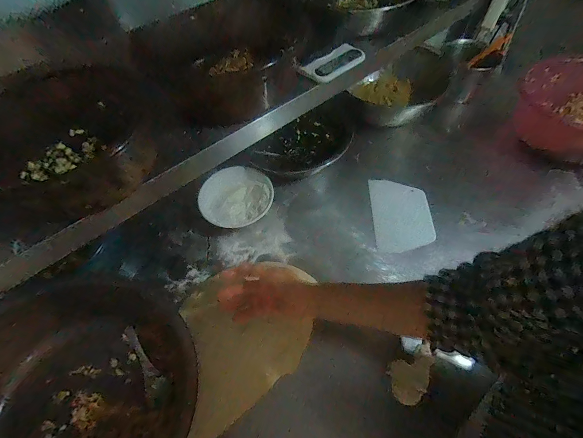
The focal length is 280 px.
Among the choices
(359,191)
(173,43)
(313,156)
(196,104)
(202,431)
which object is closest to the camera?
(202,431)

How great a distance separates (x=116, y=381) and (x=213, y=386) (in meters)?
0.161

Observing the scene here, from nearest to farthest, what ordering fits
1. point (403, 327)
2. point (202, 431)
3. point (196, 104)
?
point (403, 327), point (202, 431), point (196, 104)

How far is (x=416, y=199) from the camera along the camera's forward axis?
25.57 inches

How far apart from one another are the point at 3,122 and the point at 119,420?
1.930 ft

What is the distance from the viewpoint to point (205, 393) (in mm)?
441

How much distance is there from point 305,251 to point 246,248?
127 mm

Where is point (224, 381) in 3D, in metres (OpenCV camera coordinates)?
(-0.109, 0.262, 0.453)

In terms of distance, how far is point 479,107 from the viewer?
0.741m

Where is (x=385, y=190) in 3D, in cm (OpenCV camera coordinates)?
(22.5, -6.8, 66.8)

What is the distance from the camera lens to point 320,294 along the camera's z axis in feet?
1.433

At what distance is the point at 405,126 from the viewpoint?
2.488 ft

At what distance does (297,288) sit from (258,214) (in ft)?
0.713

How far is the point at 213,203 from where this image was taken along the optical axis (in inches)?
23.87

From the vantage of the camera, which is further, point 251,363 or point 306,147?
point 306,147

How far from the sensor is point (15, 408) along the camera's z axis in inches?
15.84

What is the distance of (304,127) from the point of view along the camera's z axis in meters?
0.745

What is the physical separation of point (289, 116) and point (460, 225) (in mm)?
502

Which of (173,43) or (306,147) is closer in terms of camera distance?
(173,43)

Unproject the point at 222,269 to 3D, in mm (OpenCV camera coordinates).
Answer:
(-143, 104, 576)

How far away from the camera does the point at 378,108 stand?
733 millimetres

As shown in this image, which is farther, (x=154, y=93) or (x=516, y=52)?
(x=516, y=52)

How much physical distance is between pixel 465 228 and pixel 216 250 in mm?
541
